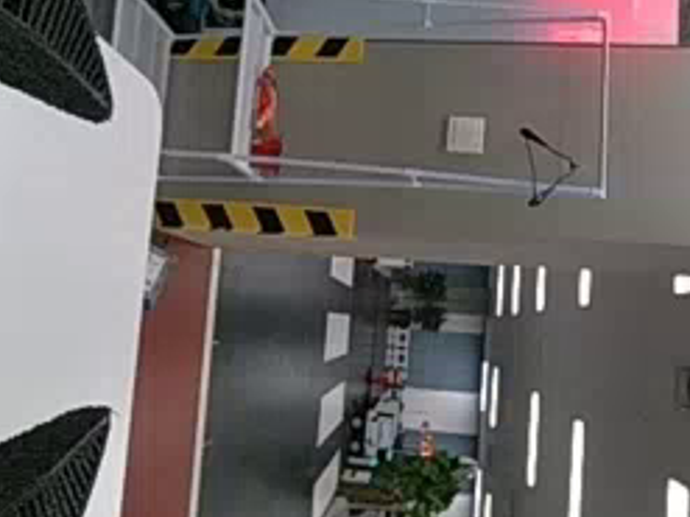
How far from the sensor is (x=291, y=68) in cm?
219.8

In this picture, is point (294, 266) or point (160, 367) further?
point (294, 266)

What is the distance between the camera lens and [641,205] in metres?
1.966

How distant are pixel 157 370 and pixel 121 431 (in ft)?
6.751

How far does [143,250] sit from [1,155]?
19.4 cm

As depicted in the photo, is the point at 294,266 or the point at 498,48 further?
the point at 294,266

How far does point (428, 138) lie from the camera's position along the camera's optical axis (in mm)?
2104

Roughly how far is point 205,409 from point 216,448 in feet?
1.176

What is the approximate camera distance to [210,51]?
2.229 metres

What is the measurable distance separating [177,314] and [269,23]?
130.2cm

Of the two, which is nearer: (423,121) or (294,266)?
(423,121)

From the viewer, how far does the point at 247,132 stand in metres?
1.909

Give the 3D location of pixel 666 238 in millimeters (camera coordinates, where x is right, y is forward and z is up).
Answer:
(1038, 1943, 63)

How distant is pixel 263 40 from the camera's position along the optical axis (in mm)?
2044

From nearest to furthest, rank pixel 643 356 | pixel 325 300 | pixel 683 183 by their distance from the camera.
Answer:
pixel 683 183
pixel 643 356
pixel 325 300

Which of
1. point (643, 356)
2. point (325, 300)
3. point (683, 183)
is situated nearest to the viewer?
point (683, 183)

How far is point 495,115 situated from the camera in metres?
2.074

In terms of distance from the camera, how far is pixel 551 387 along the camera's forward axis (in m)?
7.569

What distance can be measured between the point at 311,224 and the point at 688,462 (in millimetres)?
2979

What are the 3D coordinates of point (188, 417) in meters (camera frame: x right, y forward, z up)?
(-0.742, 2.864, -0.757)

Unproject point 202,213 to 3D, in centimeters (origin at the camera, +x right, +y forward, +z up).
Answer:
(-51.5, 219.6, 16.1)

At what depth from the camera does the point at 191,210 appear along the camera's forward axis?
2199mm

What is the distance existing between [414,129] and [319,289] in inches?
170.83
